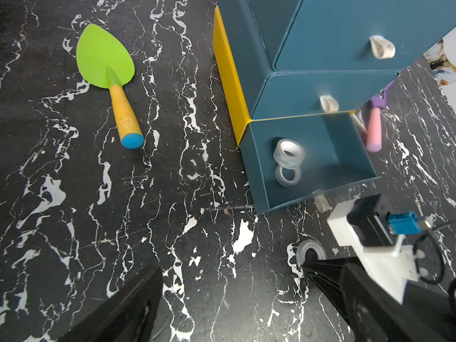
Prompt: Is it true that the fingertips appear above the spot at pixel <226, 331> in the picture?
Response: Yes.

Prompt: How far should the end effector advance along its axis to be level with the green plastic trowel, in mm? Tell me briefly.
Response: 266 mm ahead.

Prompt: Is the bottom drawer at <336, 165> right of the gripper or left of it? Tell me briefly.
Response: Right, that's it.

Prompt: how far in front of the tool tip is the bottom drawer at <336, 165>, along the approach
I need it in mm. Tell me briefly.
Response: 248 mm in the pointing direction.

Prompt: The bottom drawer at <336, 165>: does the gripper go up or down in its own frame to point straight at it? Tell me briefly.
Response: The gripper should go down.

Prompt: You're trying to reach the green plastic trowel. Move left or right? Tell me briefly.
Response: Confirmed: left.

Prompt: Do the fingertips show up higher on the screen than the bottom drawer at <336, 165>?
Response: No.

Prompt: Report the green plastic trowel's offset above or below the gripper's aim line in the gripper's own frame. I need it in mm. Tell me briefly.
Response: 93 mm up.

